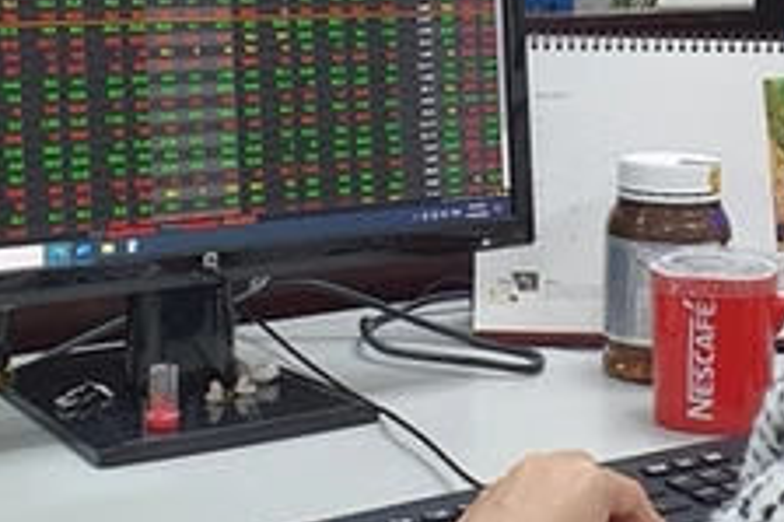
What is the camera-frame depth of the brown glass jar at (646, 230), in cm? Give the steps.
Edge pixels: (667, 150), (646, 384)
Actual span across the view ~ 16.5 cm
Span in pixels = sqrt((667 - 646)**2 + (384 - 150)**2) = 235 px
Focal length ~ 1770 px
Depth = focal length * actual span / span in pixels = 1770 * 16.5 / 235 = 124.3 cm
